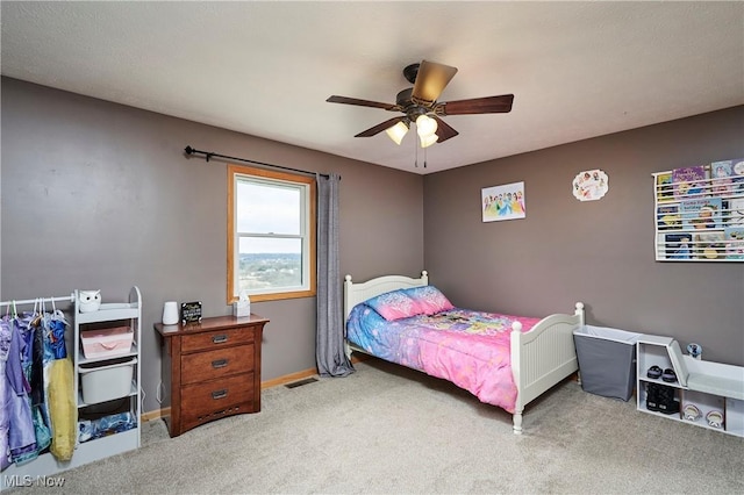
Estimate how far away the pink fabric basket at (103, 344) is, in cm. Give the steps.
Opposite edges: (82, 346), (133, 339)
Actual size ≈ 34.5 cm
Size in pixels = √((133 - 82)² + (346 - 339)²) = 51 px
Focal length ≈ 350 px
Depth = focal length × actual size / size in pixels = 350 × 34.5 / 51 = 236.8 cm
